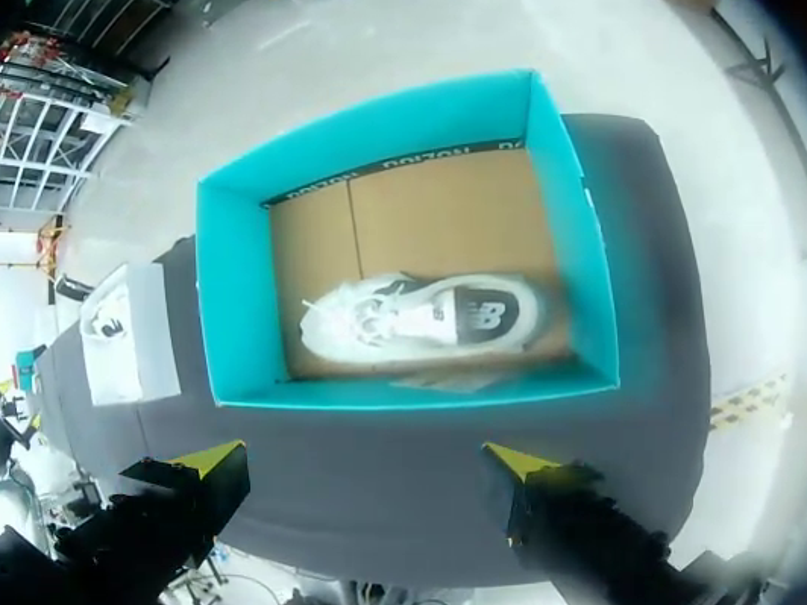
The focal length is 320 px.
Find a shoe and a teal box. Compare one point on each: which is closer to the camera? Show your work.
Shoe: pixel (396, 317), depth: about 32.1 cm
Teal box: pixel (507, 105), depth: about 24.6 cm
Compare the depths: 24.6 < 32.1
Closer: teal box
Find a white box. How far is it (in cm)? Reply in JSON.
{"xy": [113, 363], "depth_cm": 72.5}
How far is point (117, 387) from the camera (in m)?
0.728
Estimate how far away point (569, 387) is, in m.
0.216
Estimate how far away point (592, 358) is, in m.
0.248
